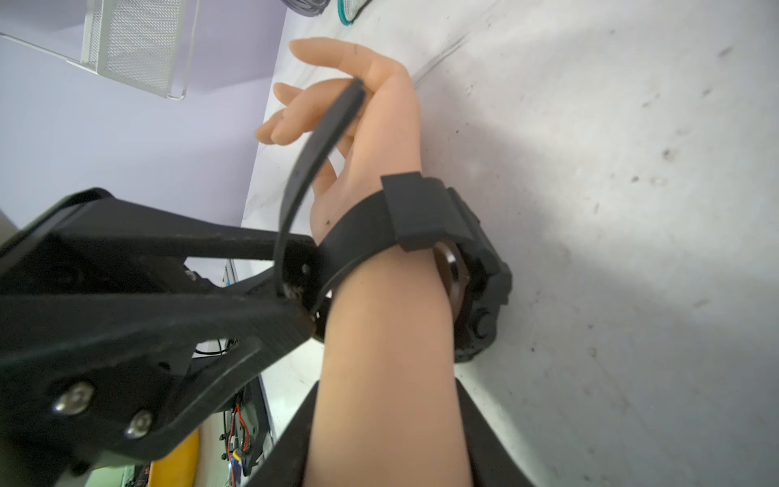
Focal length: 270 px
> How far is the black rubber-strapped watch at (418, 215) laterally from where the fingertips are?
Right 0.8 cm
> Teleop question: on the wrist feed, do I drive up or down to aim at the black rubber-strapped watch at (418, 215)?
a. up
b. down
a
